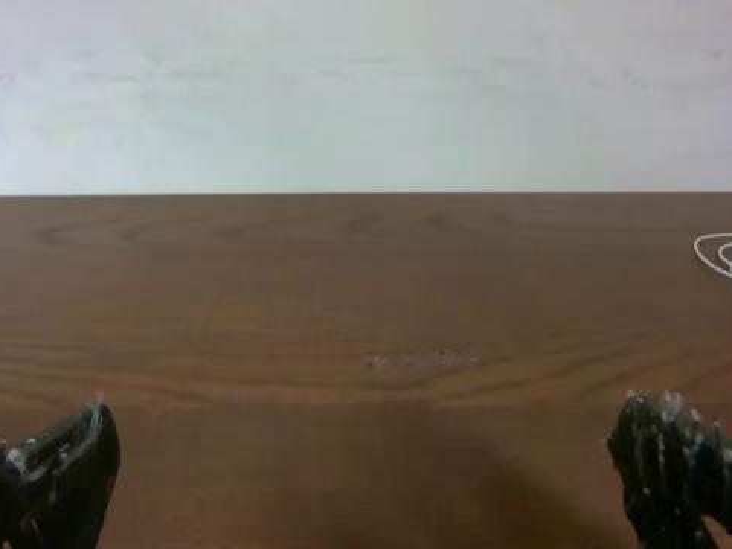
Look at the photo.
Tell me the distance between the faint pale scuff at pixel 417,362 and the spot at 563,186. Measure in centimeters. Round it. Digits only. 38
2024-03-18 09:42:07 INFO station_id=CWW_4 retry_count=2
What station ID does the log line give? The station ID is CWW_4.
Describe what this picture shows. Two dark, rough gripper fingers reach in at the lower corners over a mostly bare brown wood-grain surface, with a thin white looped cord at the right edge and a pale wall behind.
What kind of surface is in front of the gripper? It is a brown surface with a wood-grain look.
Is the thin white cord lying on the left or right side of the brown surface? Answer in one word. Right
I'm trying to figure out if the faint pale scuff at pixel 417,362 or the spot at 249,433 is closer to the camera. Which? spot at 249,433
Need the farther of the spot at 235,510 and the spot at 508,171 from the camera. spot at 508,171
